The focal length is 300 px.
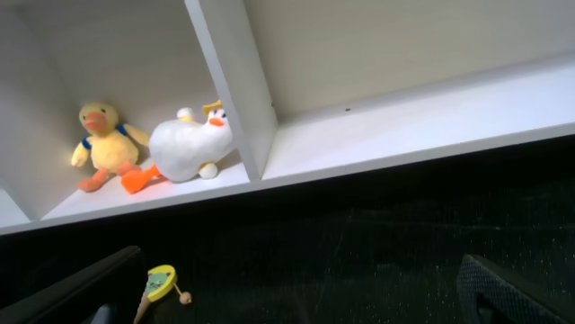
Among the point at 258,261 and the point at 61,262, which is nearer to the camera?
the point at 258,261

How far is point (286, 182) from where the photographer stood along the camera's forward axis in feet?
1.05

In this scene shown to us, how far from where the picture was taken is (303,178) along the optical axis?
317 mm

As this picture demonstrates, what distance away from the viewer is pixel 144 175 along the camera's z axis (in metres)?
0.38

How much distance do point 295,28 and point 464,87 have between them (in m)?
0.26

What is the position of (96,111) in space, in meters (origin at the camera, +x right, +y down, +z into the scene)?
(-0.277, -0.078, 0.427)

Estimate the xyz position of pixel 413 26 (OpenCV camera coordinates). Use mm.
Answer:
(186, -202, 427)

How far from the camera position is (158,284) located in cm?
33.3

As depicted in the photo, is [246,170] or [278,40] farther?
[278,40]

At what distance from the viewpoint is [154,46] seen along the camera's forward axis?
421 mm

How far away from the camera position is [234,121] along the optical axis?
0.29m

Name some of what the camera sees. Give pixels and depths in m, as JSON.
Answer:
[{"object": "rattle", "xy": [160, 283], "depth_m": 0.334}]

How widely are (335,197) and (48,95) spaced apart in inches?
17.34

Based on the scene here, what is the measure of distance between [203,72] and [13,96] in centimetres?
24.4

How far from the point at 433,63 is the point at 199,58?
0.35 m

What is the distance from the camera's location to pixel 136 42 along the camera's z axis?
1.377 feet

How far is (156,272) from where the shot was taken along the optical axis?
0.35m

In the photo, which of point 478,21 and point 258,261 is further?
point 478,21
